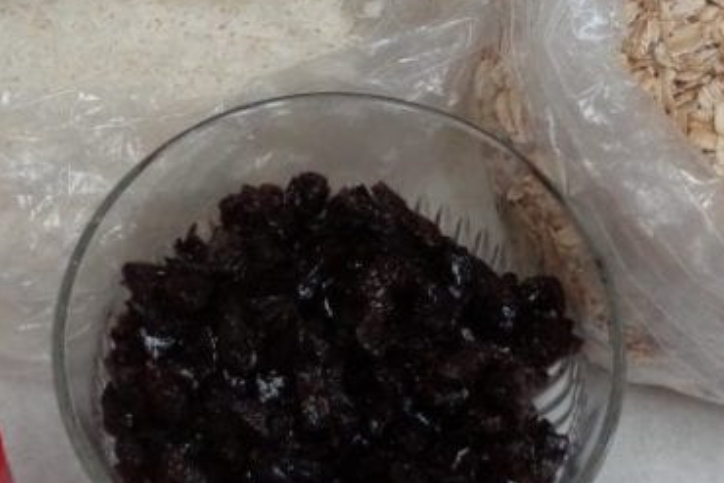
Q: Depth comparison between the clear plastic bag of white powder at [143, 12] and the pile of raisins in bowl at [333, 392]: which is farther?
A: Of the clear plastic bag of white powder at [143, 12] and the pile of raisins in bowl at [333, 392], the camera is farther from the clear plastic bag of white powder.
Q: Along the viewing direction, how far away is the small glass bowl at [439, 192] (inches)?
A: Looking through the camera, the small glass bowl at [439, 192] is about 21.9 inches away.
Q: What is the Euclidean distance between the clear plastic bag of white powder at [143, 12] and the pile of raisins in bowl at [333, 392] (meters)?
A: Between the clear plastic bag of white powder at [143, 12] and the pile of raisins in bowl at [333, 392], the distance is 0.119 meters.
